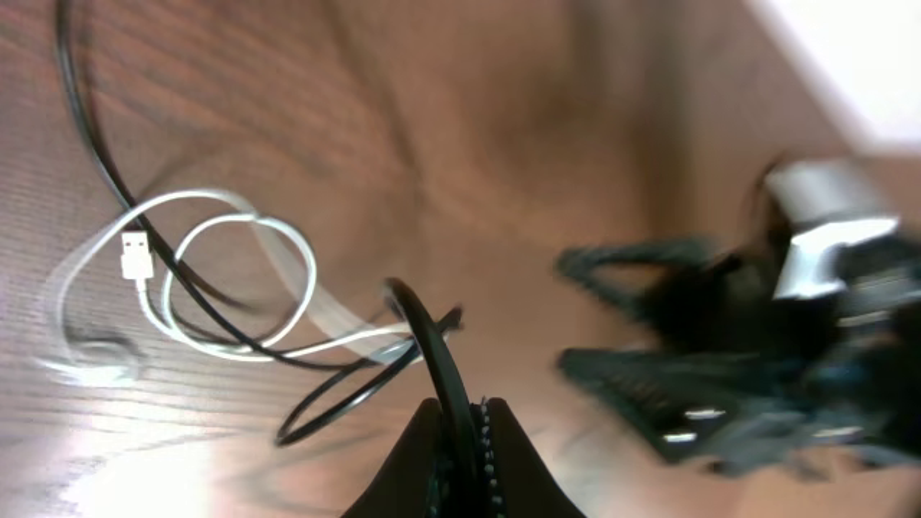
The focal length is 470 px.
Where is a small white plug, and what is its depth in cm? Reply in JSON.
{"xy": [135, 249], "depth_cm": 25.8}
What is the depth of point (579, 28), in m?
0.399
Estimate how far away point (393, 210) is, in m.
0.341
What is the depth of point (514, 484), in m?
0.062
